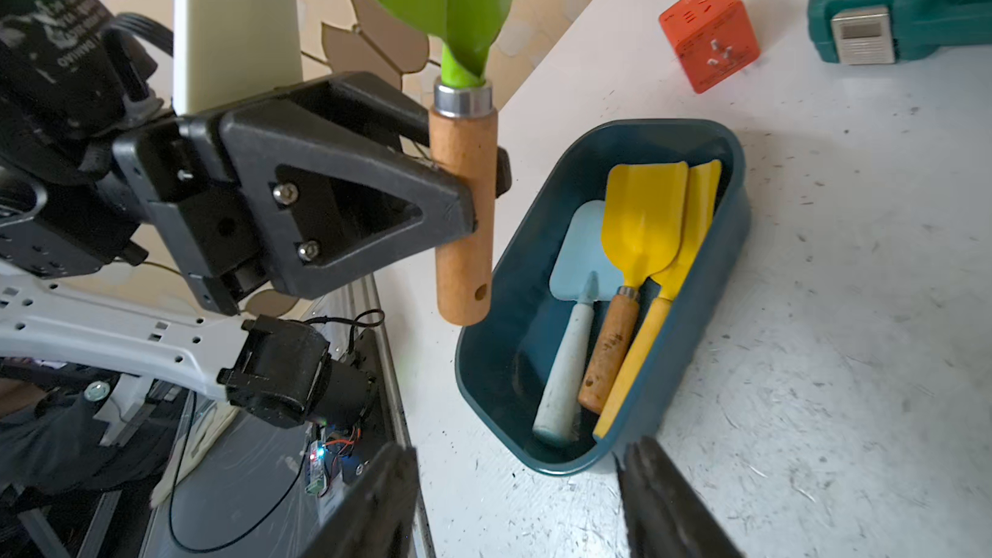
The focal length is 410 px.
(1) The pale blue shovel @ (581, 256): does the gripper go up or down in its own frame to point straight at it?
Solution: Down
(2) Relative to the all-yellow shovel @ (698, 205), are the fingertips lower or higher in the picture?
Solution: Lower
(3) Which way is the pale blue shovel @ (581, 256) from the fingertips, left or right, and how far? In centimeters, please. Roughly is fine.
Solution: 6 centimetres right
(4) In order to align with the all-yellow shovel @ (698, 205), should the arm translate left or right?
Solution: Right
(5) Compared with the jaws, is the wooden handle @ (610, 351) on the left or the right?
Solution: Right
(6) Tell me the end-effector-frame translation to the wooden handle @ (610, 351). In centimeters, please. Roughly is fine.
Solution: 7 centimetres right, 11 centimetres down, 16 centimetres forward
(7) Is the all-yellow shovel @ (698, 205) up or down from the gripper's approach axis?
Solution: Down
